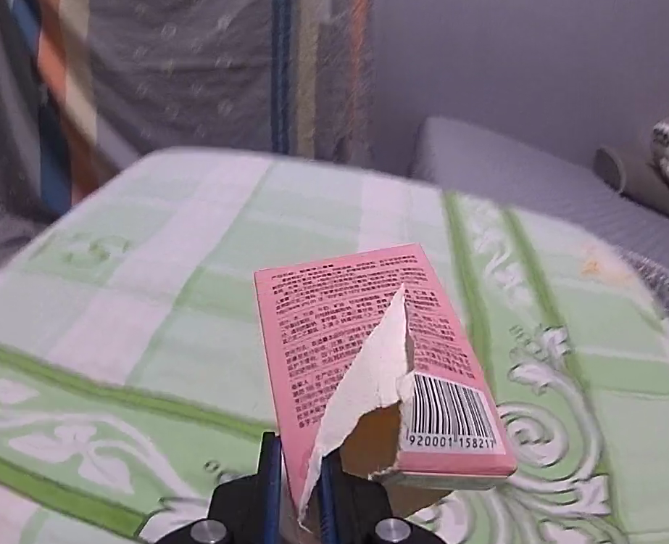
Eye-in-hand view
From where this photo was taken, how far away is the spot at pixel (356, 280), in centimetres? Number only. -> 12.7
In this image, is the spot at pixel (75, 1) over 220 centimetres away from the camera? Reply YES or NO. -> NO
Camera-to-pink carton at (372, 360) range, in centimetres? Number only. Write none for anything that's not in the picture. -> 10.3
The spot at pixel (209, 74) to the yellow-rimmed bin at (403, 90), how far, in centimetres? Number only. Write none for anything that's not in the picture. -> none
